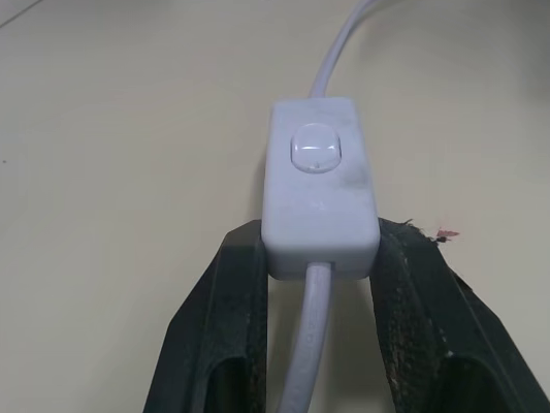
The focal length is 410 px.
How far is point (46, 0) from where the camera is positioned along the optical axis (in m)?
0.257

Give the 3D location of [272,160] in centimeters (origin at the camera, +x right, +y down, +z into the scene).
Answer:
(0.0, -1.1, 9.8)

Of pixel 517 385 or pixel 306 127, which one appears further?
pixel 306 127

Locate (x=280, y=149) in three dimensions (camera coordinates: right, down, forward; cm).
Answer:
(0.1, -1.4, 10.0)

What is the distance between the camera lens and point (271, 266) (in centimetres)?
8.5

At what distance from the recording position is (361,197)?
0.282 ft

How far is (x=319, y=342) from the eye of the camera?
7.9cm

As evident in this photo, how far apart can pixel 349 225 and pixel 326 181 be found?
0.043 feet

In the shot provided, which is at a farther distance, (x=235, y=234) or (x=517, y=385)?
(x=235, y=234)

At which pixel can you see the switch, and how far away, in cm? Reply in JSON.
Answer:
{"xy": [316, 182], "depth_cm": 9.0}

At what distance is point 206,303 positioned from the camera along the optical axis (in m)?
0.068

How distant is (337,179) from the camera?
0.090m

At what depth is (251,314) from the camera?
65 millimetres

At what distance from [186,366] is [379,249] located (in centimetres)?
4.3

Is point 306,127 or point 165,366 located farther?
point 306,127

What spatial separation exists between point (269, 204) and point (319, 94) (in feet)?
0.207

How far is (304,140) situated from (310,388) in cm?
5.5

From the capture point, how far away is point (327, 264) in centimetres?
8.3
